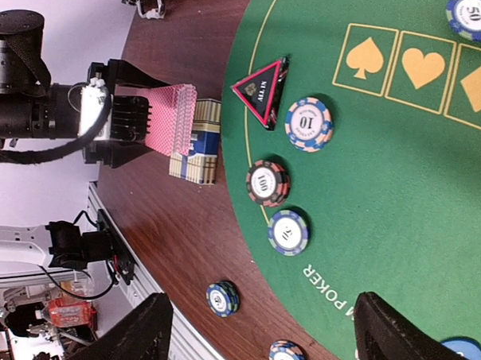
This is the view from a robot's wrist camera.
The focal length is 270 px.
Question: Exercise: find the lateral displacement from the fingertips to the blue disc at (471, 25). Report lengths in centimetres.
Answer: Right: 13.7 cm.

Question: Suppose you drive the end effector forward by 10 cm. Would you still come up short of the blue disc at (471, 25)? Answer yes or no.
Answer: No.

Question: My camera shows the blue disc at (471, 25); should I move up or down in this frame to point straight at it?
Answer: Up.

